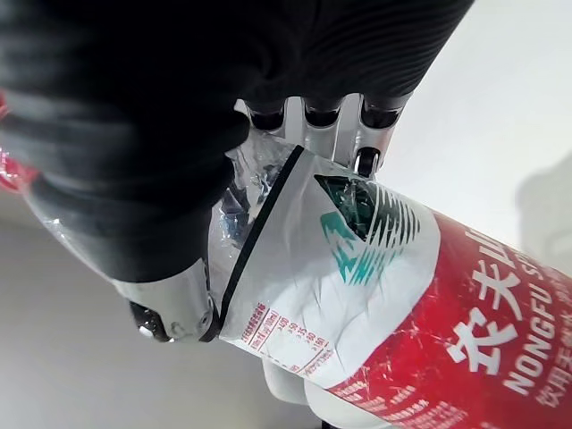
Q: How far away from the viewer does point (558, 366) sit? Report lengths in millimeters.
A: ~82 millimeters
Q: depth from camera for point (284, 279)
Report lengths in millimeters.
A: ~90 millimeters
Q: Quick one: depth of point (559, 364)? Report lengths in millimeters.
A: ~82 millimeters
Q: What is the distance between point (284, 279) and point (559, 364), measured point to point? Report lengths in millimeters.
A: ~91 millimeters
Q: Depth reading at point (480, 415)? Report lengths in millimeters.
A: ~84 millimeters
